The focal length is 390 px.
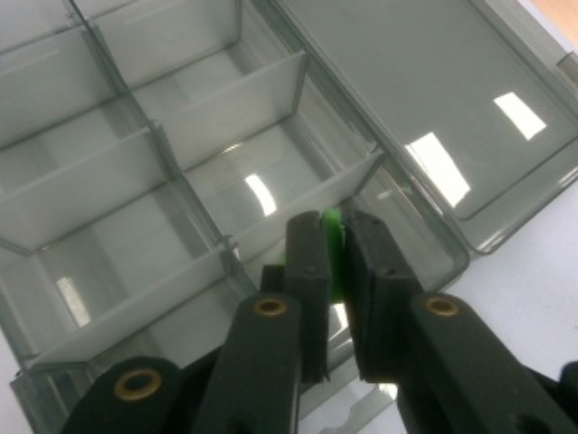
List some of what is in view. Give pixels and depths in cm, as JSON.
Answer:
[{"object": "box", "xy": [94, 208], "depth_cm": 15.2}]

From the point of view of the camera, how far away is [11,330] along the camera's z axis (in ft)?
0.467

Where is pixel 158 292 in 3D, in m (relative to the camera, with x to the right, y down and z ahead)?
(-0.040, 0.023, 0.119)

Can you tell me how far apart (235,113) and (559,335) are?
0.165 m

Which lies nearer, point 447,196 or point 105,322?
point 105,322

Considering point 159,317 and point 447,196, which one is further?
point 447,196

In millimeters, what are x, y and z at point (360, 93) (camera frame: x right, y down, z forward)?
(34, -60, 189)

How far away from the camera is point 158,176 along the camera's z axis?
159 mm

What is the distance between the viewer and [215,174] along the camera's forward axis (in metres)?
0.170

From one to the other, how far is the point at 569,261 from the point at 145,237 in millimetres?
188

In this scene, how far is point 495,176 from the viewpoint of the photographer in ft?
0.589

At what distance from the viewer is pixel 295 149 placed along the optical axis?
0.178 meters

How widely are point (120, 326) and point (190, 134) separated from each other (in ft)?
0.235

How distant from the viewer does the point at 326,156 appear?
0.178 m

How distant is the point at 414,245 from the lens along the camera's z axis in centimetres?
16.9

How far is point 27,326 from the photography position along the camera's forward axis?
5.73 inches

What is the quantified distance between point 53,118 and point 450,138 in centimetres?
17.7

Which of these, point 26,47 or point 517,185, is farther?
point 517,185
